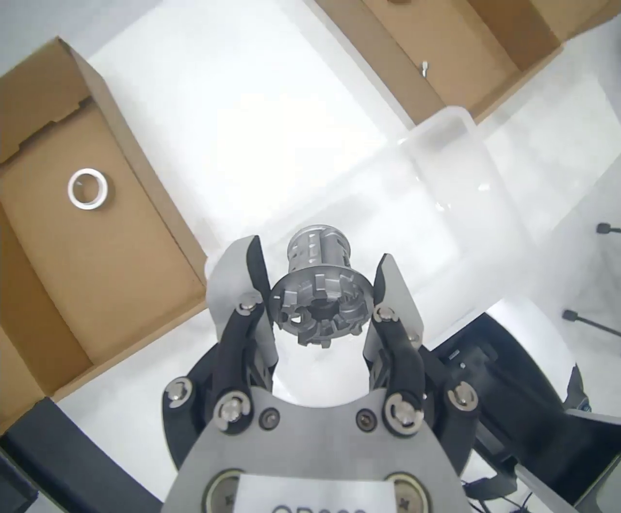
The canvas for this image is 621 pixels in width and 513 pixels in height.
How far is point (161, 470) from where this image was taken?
309mm

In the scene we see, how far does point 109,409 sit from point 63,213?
0.870 ft

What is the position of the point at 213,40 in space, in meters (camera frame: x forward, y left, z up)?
(0.270, 0.112, 0.269)

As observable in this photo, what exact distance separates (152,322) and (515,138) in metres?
0.568

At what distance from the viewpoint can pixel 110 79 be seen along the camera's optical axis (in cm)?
26.2

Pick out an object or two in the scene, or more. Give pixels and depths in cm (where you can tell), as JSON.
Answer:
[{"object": "metal ring", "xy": [89, 189]}, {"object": "toothed metal hub", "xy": [317, 303], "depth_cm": 11.7}, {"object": "low-walled clear plastic bin", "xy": [458, 116]}]

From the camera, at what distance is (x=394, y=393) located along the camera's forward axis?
6.4 centimetres

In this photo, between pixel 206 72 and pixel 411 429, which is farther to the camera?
pixel 206 72

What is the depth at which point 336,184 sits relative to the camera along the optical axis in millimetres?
298

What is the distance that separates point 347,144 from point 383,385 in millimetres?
291

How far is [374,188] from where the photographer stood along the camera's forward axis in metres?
0.303

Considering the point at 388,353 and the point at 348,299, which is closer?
the point at 388,353

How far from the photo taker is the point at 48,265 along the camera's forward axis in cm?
27.3

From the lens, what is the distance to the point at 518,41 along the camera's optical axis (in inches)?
10.82

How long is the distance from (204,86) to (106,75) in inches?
4.88

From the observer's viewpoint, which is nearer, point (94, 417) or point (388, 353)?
point (388, 353)

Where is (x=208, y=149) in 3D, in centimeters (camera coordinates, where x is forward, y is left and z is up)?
(28.0, 11.6, 13.3)

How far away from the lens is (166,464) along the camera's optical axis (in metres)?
0.309
